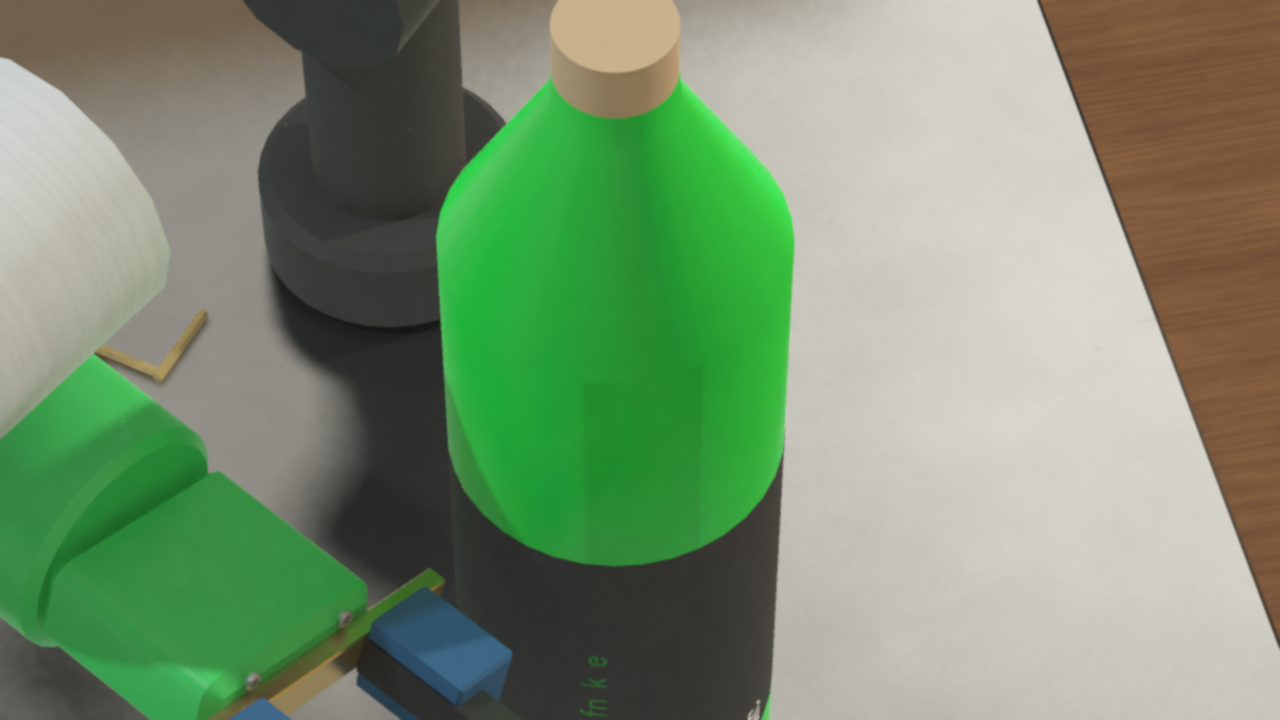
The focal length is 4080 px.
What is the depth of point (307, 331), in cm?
127.8
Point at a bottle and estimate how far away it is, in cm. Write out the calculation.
Position in the image: (618, 385)
Opposite edges: (443, 360), (788, 360)
Apparent span = 788 - 443 = 345 px
True span ~ 8.6 cm
Distance from the camera = focal length * true span / apparent span = 4080 * 8.6 / 345 = 101.7 cm
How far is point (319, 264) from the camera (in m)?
1.258
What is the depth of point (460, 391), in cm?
101.6
